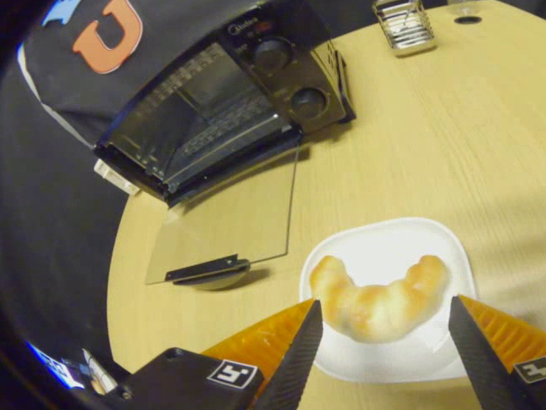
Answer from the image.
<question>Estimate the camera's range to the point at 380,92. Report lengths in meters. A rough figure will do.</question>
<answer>About 0.31 m</answer>
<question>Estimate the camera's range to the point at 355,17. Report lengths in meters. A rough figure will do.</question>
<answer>About 0.55 m</answer>
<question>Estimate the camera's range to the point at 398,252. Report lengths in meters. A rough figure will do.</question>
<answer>About 0.18 m</answer>
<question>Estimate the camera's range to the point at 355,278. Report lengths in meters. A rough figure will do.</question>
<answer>About 0.19 m</answer>
